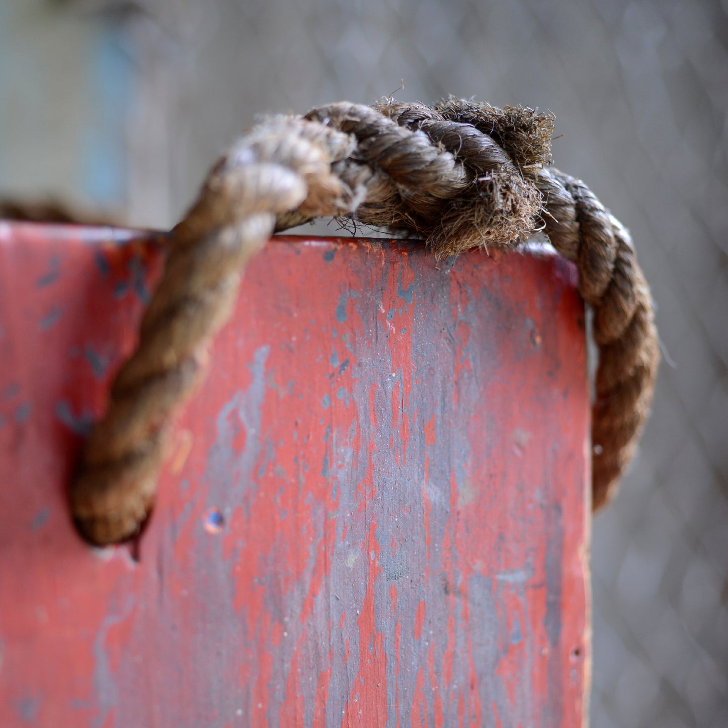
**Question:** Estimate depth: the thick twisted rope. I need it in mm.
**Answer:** 317

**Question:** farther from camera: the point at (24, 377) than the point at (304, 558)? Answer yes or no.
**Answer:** no

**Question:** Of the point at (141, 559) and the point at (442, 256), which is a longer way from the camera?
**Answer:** point at (442, 256)

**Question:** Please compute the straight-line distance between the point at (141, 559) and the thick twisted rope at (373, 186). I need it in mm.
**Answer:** 136

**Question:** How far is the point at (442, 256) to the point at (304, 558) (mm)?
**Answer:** 115

